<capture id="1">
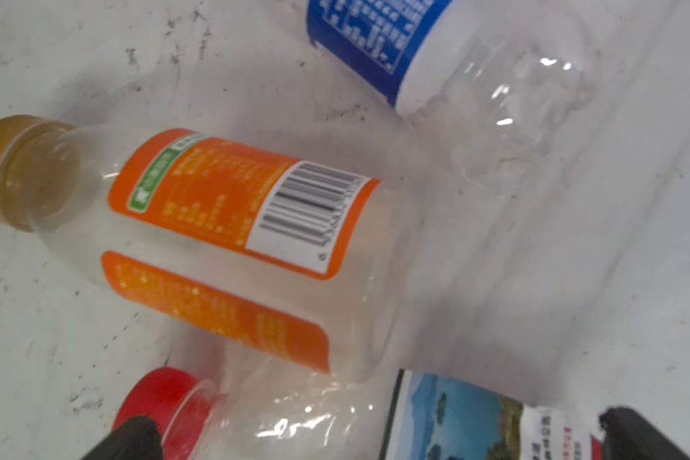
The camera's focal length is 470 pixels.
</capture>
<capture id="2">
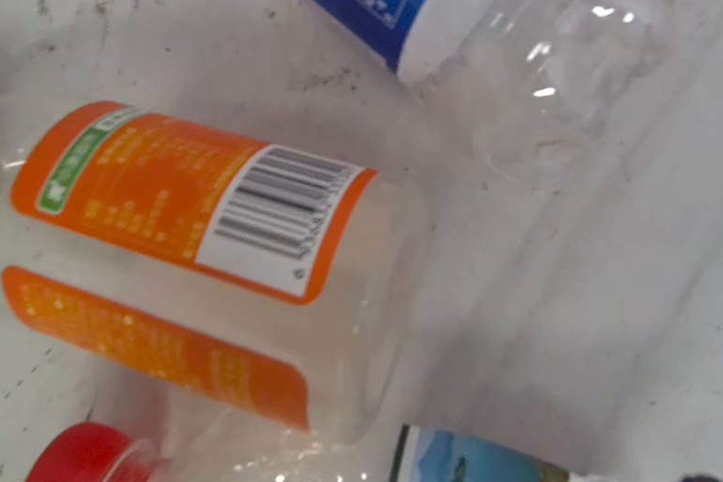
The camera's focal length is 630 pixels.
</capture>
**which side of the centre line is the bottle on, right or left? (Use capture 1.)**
left

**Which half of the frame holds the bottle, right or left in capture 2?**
left

